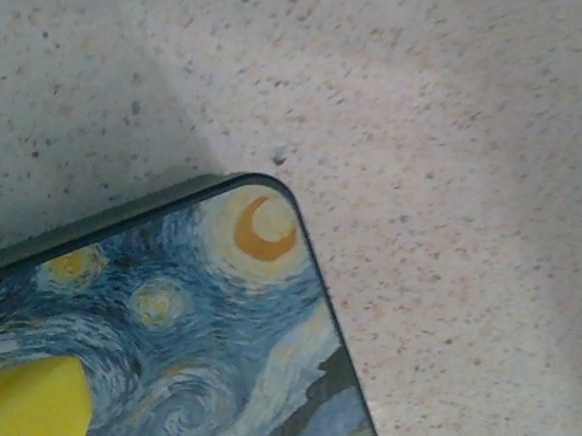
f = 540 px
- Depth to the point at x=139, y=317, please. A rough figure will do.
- Around 16 cm.
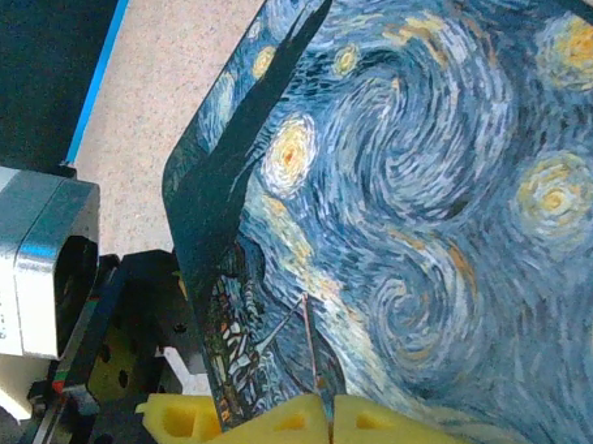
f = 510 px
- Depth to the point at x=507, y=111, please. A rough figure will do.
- Around 9 cm.
